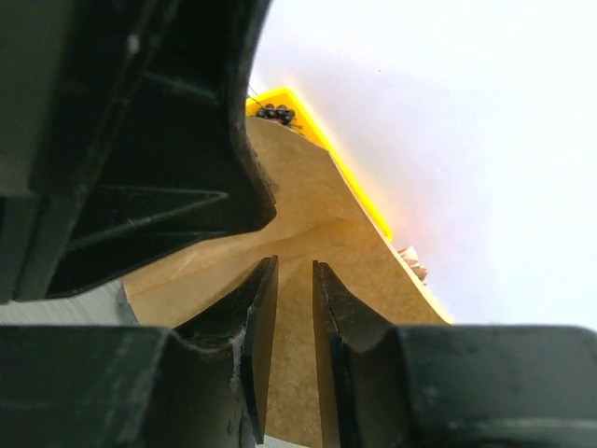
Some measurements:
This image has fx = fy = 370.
the spot at pixel [409, 133] vs the spot at pixel [82, 289] nearer camera:
the spot at pixel [82, 289]
distance from camera to the spot at pixel [413, 49]:
54.6 cm
farther from lens, the spot at pixel [532, 98] or the spot at pixel [557, 301]:
the spot at pixel [557, 301]
the spot at pixel [441, 37] camera range:
51.7 cm
the spot at pixel [487, 189] depth estimate:
58.5 cm
